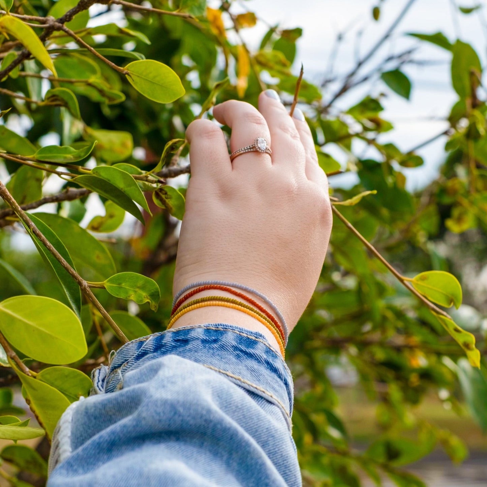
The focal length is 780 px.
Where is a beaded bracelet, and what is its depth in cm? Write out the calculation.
Position in the image: (233, 307)
Edges: (177, 312), (278, 333)
Apparent size = √((278 − 177)² + (333 − 312)²) = 103 px
Physical size ≈ 5.1 cm
Depth = focal length × physical size ÷ apparent size = 780 × 5.1 ÷ 103 = 38.6 cm
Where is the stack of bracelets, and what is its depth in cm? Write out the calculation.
Position in the image: (233, 304)
Edges: (178, 292), (285, 321)
Apparent size = √((285 − 178)² + (321 − 292)²) = 111 px
Physical size ≈ 5.6 cm
Depth = focal length × physical size ÷ apparent size = 780 × 5.6 ÷ 111 = 39.4 cm
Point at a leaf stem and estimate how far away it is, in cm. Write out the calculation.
Position in the image: (389, 265)
Edges: (331, 209), (450, 319)
Apparent size = √((450 − 331)² + (319 − 209)²) = 162 px
Physical size ≈ 9.7 cm
Depth = focal length × physical size ÷ apparent size = 780 × 9.7 ÷ 162 = 46.7 cm
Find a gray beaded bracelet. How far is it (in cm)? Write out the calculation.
Position in the image: (238, 287)
Edges: (188, 284), (283, 316)
Apparent size = √((283 − 188)² + (316 − 284)²) = 100 px
Physical size ≈ 5.1 cm
Depth = focal length × physical size ÷ apparent size = 780 × 5.1 ÷ 100 = 39.8 cm
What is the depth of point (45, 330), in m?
0.355
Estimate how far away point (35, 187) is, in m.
0.489
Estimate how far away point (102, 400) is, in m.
0.343
